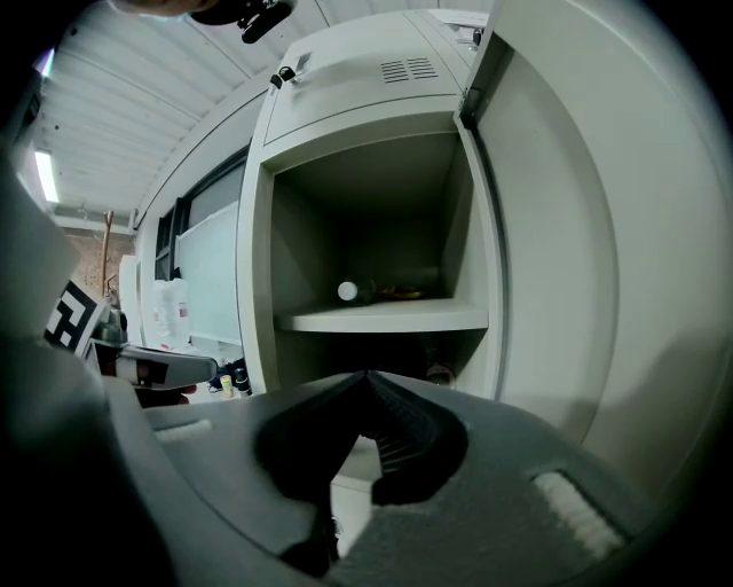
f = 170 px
- Distance from camera to point column 348, row 251: does it exceed 0.3 m? Yes or no?
- Yes
- Who is nearer to the camera, point column 470, row 158 or the shelf located at column 384, row 317? Answer in a sentence.
- Of point column 470, row 158 and the shelf located at column 384, row 317, the shallower in depth is point column 470, row 158.
- Give an estimate of the distance between point column 333, row 239 and the shelf located at column 384, row 317. A rough figure will do. Answer in a sentence.
- distance from point column 333, row 239 to the shelf located at column 384, row 317 is roughly 0.31 m
- Give me the range from the camera to point column 333, row 239. A rough figure will do. Tell me briefly.
- Point column 333, row 239 sits 0.44 m from the camera.
- Out of point column 424, row 189 and point column 513, row 394, which is closer in? Answer in a sentence.
- Of the two, point column 424, row 189 and point column 513, row 394, the one nearest the camera is point column 513, row 394.
- How far is point column 442, row 265 from where the picture was taken? A rough figure will do. Answer in a sentence.
- The distance between the lens and point column 442, row 265 is 0.41 m.
